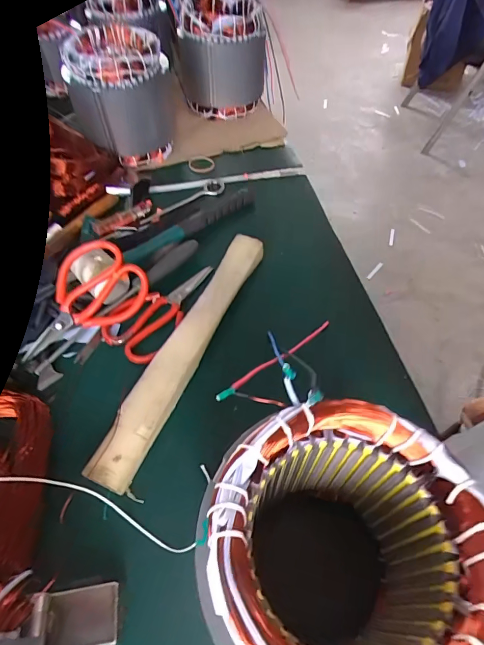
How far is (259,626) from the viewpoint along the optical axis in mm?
160

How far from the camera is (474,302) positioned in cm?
153.0

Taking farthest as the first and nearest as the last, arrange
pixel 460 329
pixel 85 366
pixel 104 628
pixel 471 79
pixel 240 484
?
1. pixel 471 79
2. pixel 460 329
3. pixel 85 366
4. pixel 104 628
5. pixel 240 484

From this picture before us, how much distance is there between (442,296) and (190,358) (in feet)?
4.60

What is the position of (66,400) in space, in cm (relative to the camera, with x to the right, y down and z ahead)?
(-18.6, 8.3, 41.1)

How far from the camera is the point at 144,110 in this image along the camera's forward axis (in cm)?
59.5

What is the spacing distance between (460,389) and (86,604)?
3.962 feet

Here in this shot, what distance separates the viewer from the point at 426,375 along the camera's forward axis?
1.22 metres

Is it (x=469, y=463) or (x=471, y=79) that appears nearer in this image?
(x=469, y=463)

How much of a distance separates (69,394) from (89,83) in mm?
431

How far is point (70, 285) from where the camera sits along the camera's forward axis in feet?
1.61

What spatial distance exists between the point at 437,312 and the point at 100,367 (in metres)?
1.42

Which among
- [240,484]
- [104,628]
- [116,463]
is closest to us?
[240,484]

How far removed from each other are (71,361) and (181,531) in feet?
0.73

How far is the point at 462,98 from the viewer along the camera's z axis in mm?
2126

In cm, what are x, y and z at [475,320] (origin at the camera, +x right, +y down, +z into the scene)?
(91.6, -0.7, 152.2)

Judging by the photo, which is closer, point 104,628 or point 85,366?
point 104,628

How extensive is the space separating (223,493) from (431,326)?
4.959 feet

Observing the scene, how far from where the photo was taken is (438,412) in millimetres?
1149

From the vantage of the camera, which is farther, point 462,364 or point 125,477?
point 462,364

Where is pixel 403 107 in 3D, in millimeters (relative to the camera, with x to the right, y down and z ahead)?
(942, -1258, 2268)

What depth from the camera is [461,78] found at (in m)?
2.07

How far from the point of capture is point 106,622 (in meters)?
0.28
